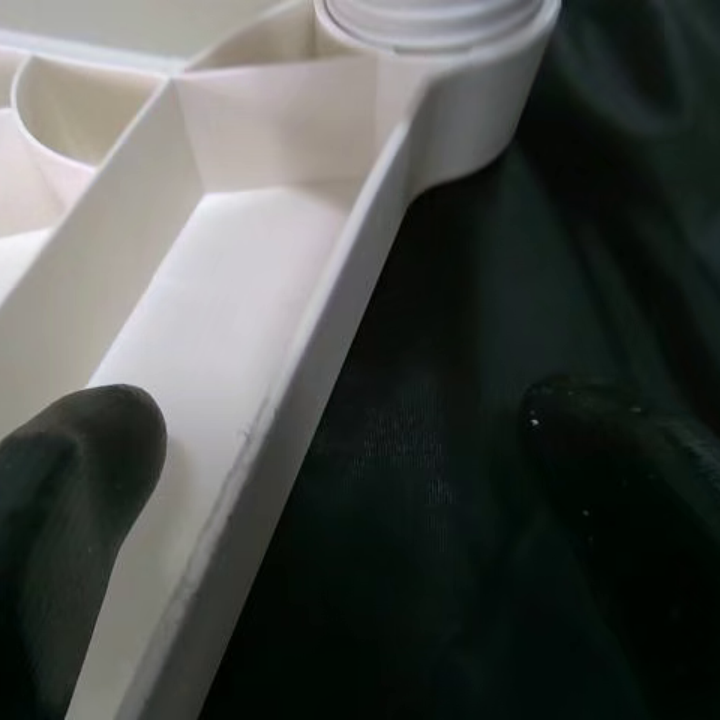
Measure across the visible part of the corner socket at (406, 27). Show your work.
Physical size ≈ 4.6 cm
Opposite edges: (327, 27), (522, 27)
Size in pixels = 522 - 327 = 195 px
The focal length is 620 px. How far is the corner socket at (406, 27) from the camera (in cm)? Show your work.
Depth = focal length · physical size / size in pixels = 620 · 4.6 / 195 = 14.6 cm
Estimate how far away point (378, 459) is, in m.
0.125
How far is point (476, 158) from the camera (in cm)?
16.7
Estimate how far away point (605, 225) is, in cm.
16.2
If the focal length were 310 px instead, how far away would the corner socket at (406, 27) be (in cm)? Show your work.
Depth = focal length · physical size / size in pixels = 310 · 4.6 / 195 = 7.3 cm
